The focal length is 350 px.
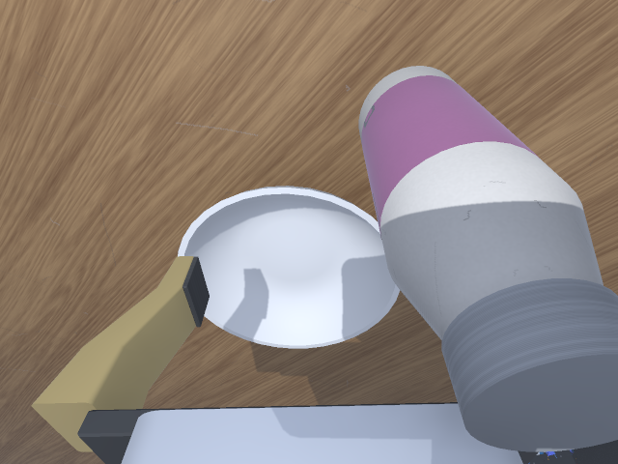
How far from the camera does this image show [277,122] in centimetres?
15.0

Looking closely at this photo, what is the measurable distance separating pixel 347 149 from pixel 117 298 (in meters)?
0.176

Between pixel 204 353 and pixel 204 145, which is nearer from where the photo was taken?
pixel 204 145

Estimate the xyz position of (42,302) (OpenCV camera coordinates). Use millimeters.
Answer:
(-176, 46, 229)

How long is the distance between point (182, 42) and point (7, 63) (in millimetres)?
73

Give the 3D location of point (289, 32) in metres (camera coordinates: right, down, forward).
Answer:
(-0.007, -0.074, 0.129)

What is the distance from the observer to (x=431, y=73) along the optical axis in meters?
0.125

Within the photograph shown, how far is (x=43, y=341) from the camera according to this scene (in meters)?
0.257

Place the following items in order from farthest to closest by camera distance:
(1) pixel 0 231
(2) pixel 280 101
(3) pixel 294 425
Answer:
(1) pixel 0 231 → (2) pixel 280 101 → (3) pixel 294 425

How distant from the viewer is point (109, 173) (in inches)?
6.61

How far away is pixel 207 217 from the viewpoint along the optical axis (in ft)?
0.487

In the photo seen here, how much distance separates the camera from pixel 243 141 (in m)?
0.156

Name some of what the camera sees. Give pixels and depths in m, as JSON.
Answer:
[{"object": "bowl", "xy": [292, 267], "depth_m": 0.197}, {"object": "bottle", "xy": [492, 265], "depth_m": 0.059}]

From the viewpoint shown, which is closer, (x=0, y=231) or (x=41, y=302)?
(x=0, y=231)

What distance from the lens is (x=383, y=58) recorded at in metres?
0.133

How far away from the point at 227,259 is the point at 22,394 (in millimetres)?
274

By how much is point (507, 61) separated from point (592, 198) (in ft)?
0.282

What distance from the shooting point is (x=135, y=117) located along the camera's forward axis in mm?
151
